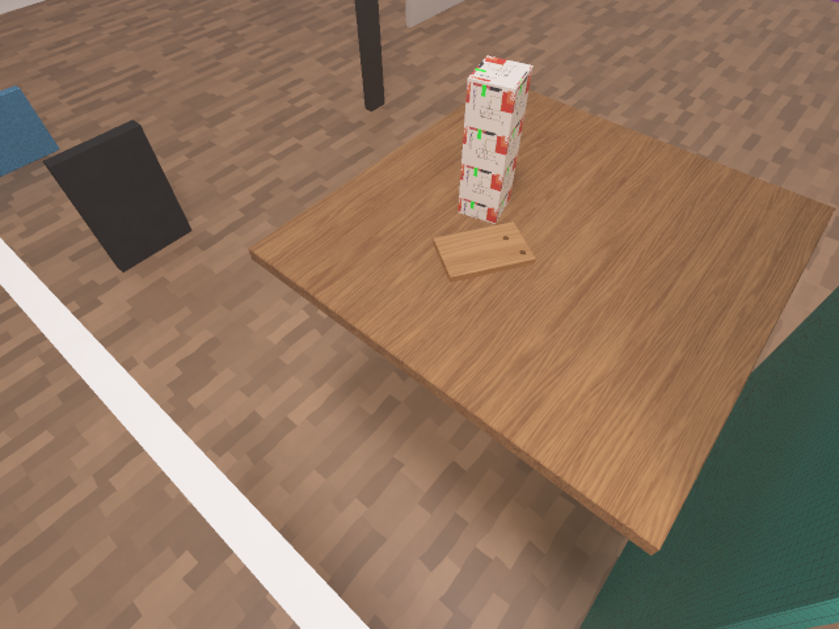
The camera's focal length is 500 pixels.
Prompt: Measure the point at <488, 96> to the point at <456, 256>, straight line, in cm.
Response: approximately 24.0 cm

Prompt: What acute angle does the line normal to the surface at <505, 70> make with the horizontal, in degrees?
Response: approximately 90°

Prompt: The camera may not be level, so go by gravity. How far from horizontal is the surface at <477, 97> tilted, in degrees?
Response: approximately 90°

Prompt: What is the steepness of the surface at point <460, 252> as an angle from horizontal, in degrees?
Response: approximately 0°

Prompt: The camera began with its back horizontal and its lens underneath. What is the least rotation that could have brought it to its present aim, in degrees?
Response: approximately 38°

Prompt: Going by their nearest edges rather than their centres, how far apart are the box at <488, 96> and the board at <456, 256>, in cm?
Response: approximately 1.5 cm

